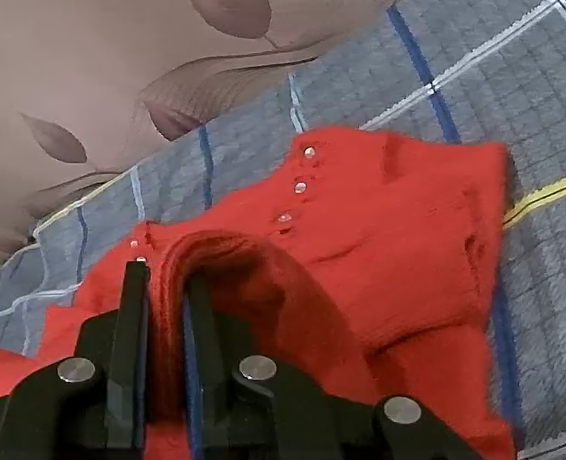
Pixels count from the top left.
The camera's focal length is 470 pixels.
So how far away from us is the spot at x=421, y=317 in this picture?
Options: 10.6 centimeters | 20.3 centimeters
20.3 centimeters
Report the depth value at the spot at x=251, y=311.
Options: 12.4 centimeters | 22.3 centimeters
12.4 centimeters
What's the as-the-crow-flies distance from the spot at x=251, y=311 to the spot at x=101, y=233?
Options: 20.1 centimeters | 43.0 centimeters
43.0 centimeters
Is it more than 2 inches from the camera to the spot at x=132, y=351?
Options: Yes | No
Yes
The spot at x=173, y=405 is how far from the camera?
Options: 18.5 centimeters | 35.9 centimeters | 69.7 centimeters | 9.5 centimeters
9.5 centimeters
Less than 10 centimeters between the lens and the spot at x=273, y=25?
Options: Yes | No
No
